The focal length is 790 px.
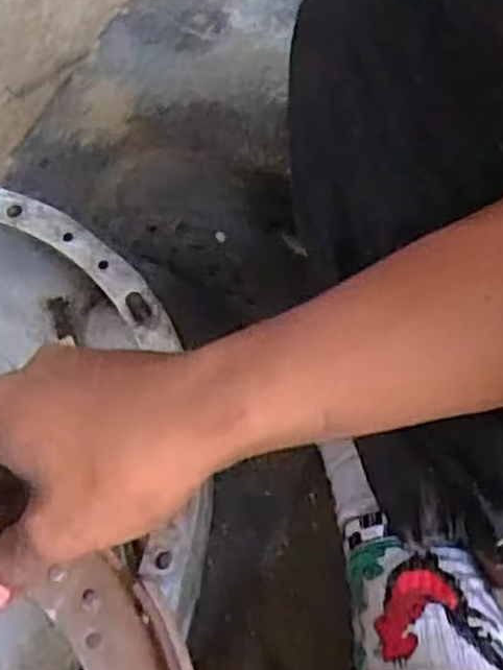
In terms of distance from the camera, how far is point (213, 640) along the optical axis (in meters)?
0.445

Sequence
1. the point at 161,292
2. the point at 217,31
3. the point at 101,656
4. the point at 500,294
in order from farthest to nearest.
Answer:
1. the point at 217,31
2. the point at 161,292
3. the point at 101,656
4. the point at 500,294

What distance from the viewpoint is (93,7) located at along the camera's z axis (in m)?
0.616

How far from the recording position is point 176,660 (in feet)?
1.140

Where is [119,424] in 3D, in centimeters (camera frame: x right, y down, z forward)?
(-4.5, 3.0, 28.4)

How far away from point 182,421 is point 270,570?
0.212 meters

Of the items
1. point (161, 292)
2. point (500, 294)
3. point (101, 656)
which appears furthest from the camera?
point (161, 292)

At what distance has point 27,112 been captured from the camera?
569 mm

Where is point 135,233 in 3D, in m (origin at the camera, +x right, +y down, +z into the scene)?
(-0.061, -0.055, 0.423)

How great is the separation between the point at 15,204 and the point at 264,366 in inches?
10.16

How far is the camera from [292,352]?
28.0 centimetres

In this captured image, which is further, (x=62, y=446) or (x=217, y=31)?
(x=217, y=31)

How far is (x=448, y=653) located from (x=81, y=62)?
0.467 metres

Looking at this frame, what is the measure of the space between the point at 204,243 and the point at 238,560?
18.2 cm

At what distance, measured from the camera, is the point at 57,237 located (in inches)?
18.36

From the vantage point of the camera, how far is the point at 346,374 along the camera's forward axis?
0.919 ft

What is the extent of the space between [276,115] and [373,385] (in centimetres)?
32.0

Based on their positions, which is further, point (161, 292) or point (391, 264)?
point (161, 292)

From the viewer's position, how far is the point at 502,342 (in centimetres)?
27.6

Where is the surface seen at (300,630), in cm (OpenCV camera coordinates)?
(2.8, 16.1, 44.7)

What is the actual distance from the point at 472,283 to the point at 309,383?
0.222ft

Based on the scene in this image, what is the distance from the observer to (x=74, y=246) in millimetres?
461
